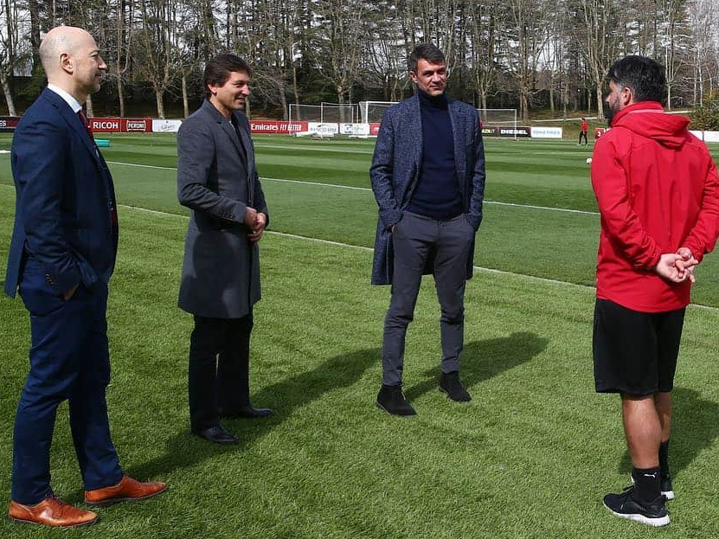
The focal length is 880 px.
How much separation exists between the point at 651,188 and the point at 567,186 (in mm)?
17287

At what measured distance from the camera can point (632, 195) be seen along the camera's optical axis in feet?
11.4

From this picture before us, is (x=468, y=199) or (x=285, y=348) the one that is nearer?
(x=468, y=199)

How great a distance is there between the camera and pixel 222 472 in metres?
4.16

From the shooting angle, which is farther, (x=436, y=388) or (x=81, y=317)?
(x=436, y=388)

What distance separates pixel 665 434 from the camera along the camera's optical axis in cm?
392

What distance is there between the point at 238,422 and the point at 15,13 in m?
69.9

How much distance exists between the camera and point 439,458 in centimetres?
437

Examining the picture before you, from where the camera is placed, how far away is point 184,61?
7128cm

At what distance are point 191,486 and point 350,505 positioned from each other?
0.75m

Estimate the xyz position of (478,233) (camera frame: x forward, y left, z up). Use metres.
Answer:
(12.58, -1.70, 0.52)

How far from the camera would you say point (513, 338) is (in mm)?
6682

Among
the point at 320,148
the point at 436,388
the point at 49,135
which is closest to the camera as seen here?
the point at 49,135

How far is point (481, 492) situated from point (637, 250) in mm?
1319

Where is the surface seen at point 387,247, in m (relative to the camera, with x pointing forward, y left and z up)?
(5.14, -0.16, 0.13)

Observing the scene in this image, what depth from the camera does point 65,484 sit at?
4.00 m

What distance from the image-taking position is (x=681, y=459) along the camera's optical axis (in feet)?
14.4

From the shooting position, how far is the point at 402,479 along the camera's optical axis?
4097mm

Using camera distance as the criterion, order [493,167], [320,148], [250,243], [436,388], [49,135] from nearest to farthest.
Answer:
[49,135] < [250,243] < [436,388] < [493,167] < [320,148]

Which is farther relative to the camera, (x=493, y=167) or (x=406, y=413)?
(x=493, y=167)

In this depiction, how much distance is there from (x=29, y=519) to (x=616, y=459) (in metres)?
2.73

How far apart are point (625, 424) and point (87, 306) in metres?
2.26

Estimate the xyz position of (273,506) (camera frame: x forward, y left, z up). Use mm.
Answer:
(3803, 370, -1023)
